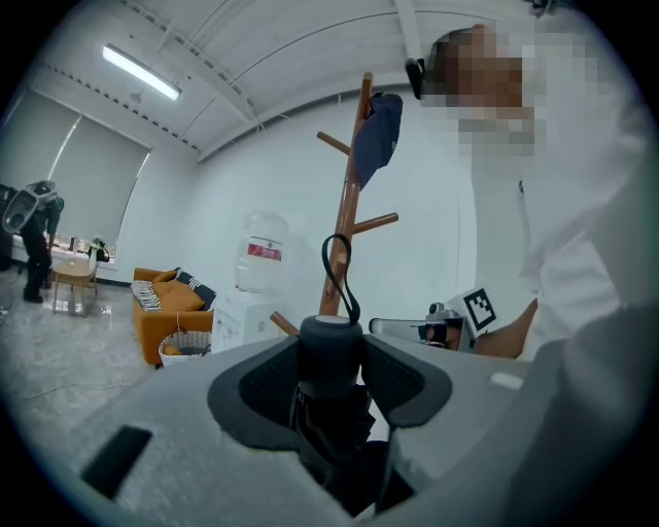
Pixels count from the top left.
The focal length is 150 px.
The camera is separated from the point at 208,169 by 2182 mm.
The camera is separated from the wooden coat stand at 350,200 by 261 mm.
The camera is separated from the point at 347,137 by 1050 mm.
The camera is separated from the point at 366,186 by 888 mm.
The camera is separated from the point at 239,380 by 50 mm.
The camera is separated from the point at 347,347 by 94 mm.
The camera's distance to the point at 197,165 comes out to 2363 mm.
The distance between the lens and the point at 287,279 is 971 mm.
